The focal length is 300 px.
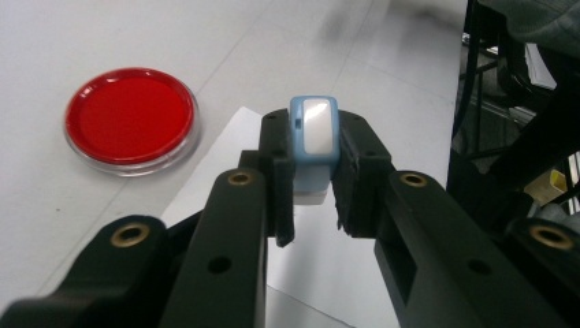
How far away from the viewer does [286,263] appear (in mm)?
175

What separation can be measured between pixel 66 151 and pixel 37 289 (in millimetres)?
81

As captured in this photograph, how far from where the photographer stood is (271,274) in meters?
0.17

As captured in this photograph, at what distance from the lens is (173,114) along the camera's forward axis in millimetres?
196

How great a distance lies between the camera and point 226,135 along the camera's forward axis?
0.687 ft

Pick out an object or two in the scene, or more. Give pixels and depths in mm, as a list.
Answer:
- small blue stamp (313, 129): 100 mm

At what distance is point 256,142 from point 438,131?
154 mm

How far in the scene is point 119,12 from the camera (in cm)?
24.9

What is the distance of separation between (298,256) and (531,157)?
0.41 meters

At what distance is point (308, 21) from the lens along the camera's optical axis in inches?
11.45

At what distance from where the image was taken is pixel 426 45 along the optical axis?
0.30m

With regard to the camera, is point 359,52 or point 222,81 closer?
point 222,81

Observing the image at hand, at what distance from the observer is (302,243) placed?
0.598 ft

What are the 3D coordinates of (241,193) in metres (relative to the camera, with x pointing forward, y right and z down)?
(0.073, -0.012, 0.007)

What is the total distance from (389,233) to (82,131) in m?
0.18

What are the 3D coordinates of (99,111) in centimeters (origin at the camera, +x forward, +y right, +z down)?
(18.7, -12.1, -3.4)

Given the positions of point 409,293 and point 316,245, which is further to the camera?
point 316,245

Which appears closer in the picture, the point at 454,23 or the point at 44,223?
the point at 44,223
